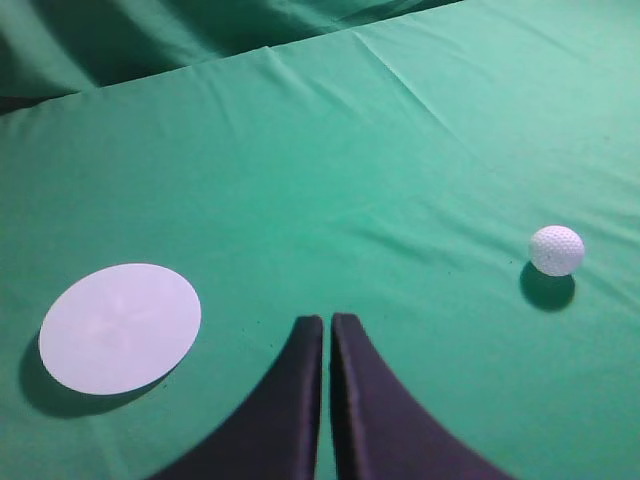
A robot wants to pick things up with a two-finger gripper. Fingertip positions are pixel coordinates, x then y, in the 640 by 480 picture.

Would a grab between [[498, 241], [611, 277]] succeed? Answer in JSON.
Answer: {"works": true}

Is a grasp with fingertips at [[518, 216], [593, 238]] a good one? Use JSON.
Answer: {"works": false, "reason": "misses"}

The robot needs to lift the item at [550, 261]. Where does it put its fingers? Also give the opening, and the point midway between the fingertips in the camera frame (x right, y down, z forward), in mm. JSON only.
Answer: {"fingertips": [[514, 245], [592, 273]], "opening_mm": 60, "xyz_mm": [189, 29, 402]}

